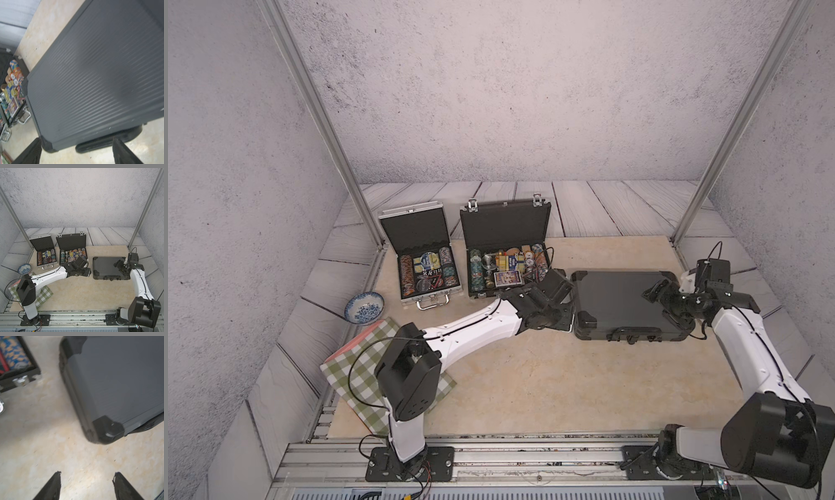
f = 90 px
Question: What left-right shift would put the TCP in line with the large black case at pixel <104, 71>? Round it.
Answer: 4 cm right, more or less.

Question: How far is it, along the gripper's heading, from the fingertips to the large black case at pixel <104, 71>? Round it.
Answer: 8 cm along the approach axis.

